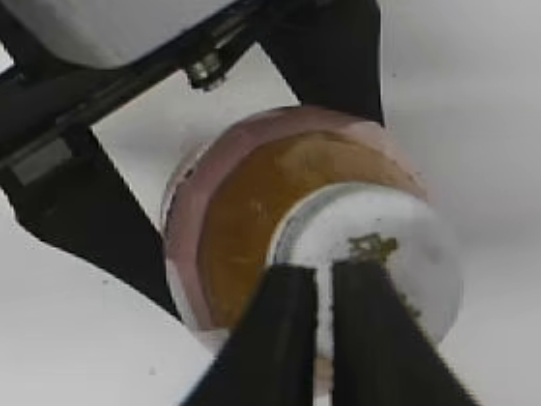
Query: please estimate depth for point (31,383)
Round it.
Result: 15 in or so.
Query: Which is the more faraway one, point (22,147) or point (389,360)?
Result: The farther one is point (22,147).
Query: Which is farther from the spot the photo was taken from, point (78,138) or point (242,261)?
Result: The farther one is point (78,138).
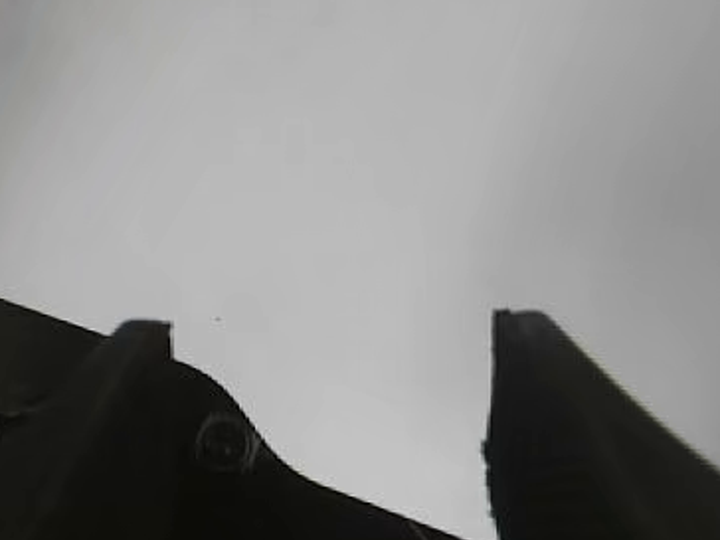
Query: please estimate depth for point (97,252)
Round it.
Result: 16 in or so.
